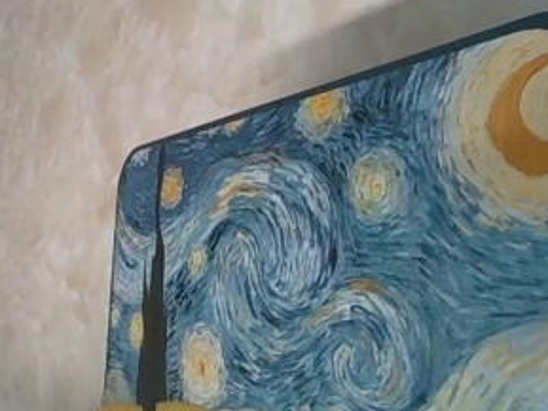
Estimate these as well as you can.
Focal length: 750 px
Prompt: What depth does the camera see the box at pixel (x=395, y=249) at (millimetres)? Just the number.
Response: 151

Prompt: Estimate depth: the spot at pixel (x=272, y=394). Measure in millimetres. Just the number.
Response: 176

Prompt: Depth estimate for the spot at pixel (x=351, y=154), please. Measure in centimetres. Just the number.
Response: 16.3

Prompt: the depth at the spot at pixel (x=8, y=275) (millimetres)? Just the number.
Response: 577

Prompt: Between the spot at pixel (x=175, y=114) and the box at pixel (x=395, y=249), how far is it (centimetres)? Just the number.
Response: 25.2

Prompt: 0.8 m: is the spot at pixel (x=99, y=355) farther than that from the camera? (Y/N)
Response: N

